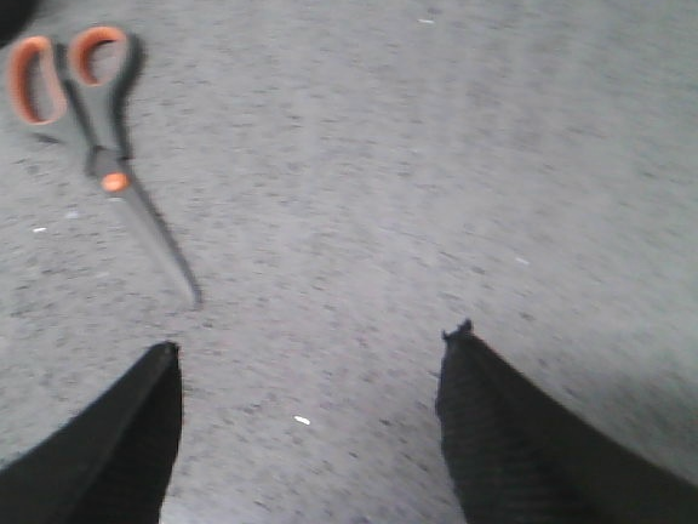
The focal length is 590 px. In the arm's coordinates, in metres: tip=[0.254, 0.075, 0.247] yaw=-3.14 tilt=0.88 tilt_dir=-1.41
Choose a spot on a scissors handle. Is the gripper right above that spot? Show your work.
Scissors handle: at (101, 96)
Where the gripper would land: (384, 463)
Error right in the image ≈ -0.136 m
Error up in the image ≈ 0.190 m
Image right, in the arm's axes = (cos(yaw), sin(yaw)) = (cos(-3.14), sin(-3.14)) = (-1.000, -0.002)
Image up, in the arm's axes = (-sin(yaw), cos(yaw)) = (0.002, -1.000)
Move = error right × image right + error up × image up = -0.136 × (-1.000, -0.002) + 0.190 × (0.002, -1.000) = (0.136, -0.190) m
Goal = tip + move = (0.254, 0.075) + (0.136, -0.190) = (0.390, -0.115) m
Distance to move = √(0.136² + (-0.190)²) = 0.234 m
Lined up (within 0.02 m)? 0.234 ≥ 0.02, so no
